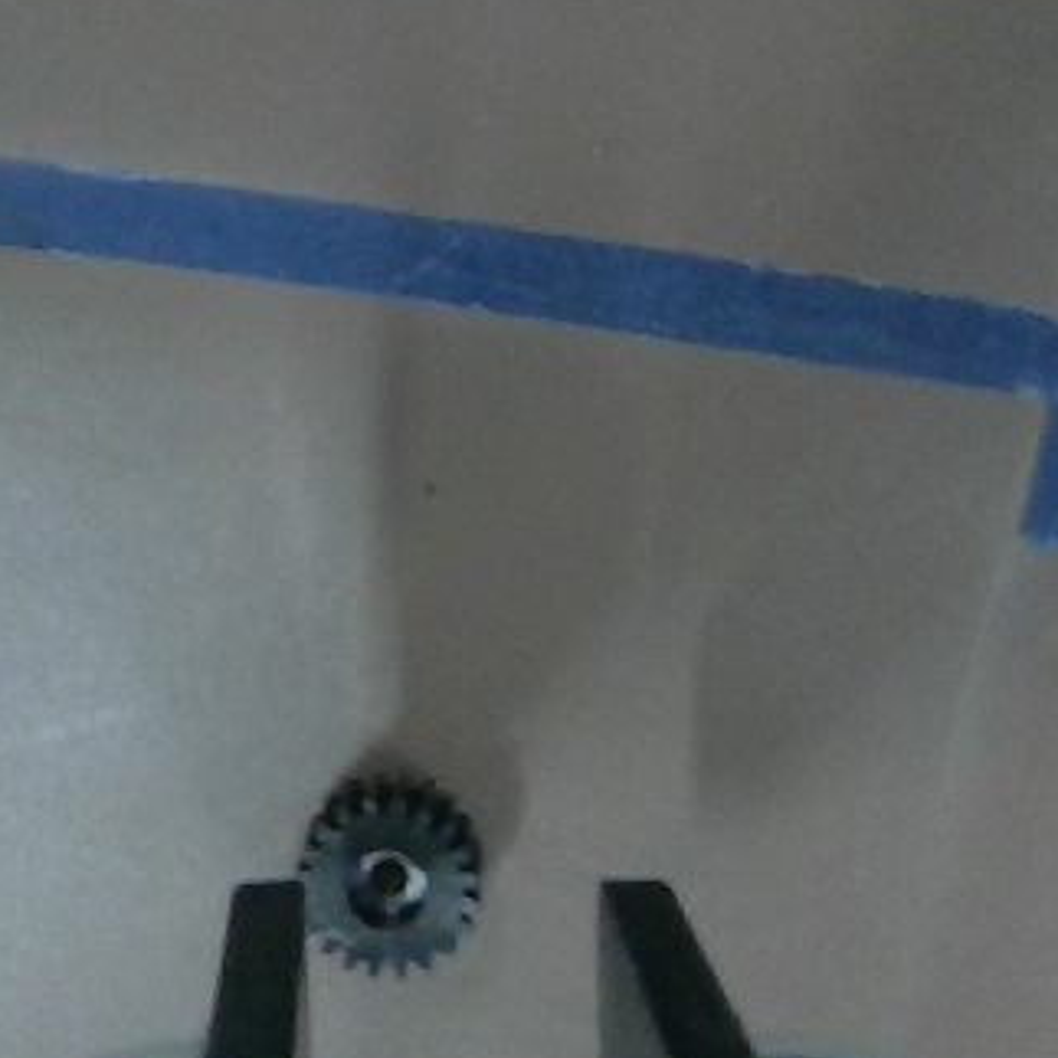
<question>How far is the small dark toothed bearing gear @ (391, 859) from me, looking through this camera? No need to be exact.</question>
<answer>about 19 centimeters</answer>
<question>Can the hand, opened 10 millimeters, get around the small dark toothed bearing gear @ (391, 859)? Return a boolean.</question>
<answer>false</answer>
